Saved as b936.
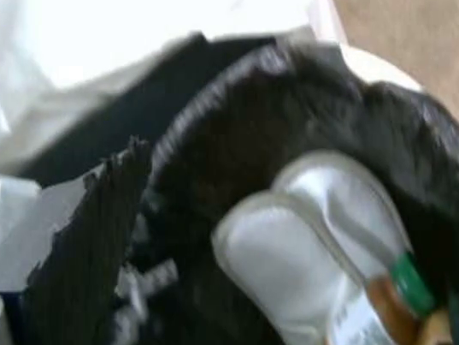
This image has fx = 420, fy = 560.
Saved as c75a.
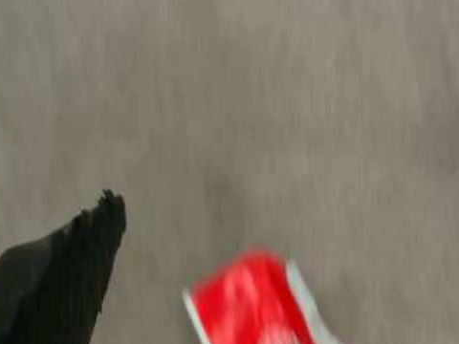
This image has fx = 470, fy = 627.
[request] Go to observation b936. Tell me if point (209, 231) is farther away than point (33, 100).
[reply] no
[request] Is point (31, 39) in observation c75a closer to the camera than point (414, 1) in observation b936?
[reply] yes
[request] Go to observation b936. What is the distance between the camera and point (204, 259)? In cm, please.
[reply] roughly 37.6 centimetres
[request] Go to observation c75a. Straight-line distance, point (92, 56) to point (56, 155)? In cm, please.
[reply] roughly 10.4 centimetres
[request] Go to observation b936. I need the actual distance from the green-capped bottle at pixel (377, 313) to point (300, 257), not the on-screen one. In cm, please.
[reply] roughly 7.3 centimetres
